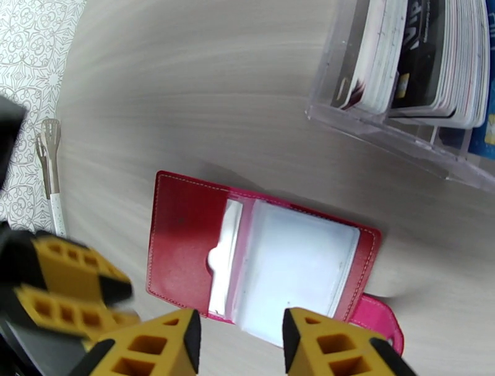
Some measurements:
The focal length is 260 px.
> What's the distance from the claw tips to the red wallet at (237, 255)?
Close to 7.9 centimetres.
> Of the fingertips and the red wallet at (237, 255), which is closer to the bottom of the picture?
The fingertips are closer to the bottom edge than the red wallet at (237, 255).
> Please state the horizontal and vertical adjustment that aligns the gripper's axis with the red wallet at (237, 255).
The gripper should go 0.7 centimetres left and 2.9 centimetres down.
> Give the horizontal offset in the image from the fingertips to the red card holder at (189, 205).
I'd say 4.0 centimetres left.
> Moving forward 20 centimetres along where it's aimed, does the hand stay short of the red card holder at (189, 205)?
Nope.
